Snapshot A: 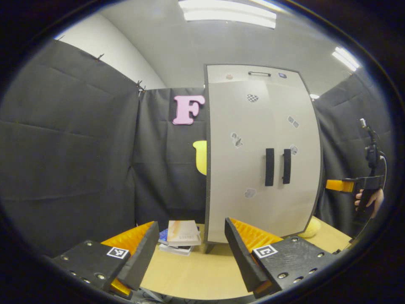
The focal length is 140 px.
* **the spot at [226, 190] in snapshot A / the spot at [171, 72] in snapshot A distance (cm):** 261.1
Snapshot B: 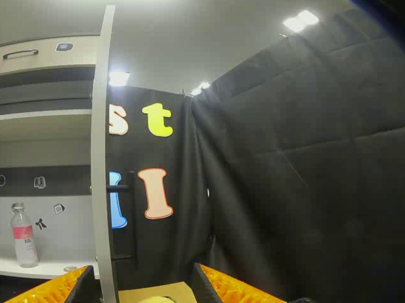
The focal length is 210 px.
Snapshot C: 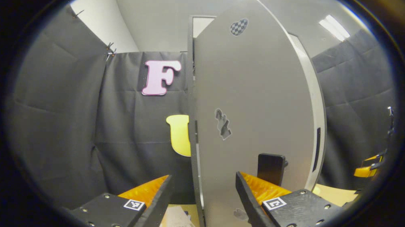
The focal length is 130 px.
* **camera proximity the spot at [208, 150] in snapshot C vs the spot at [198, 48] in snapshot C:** spot at [208, 150] in snapshot C
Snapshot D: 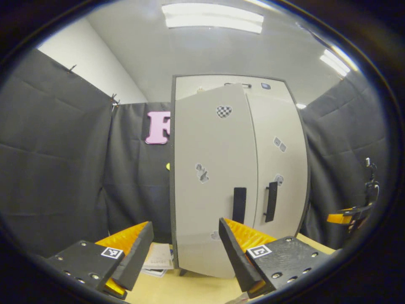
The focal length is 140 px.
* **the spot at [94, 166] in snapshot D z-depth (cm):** 71.5
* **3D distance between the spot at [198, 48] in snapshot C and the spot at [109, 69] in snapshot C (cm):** 82.1
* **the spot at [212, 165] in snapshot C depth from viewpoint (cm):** 25.1
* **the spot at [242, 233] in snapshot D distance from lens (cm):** 10.2
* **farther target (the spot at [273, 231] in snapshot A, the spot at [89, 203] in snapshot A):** spot at [89, 203] in snapshot A
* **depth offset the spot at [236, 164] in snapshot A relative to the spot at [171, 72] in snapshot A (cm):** -167.2
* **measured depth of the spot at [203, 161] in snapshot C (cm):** 28.0
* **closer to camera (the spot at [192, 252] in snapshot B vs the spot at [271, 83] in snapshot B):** spot at [271, 83] in snapshot B
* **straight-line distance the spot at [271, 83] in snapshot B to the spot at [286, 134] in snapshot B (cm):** 29.0
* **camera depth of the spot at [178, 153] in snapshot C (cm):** 74.0
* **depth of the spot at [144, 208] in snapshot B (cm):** 98.4
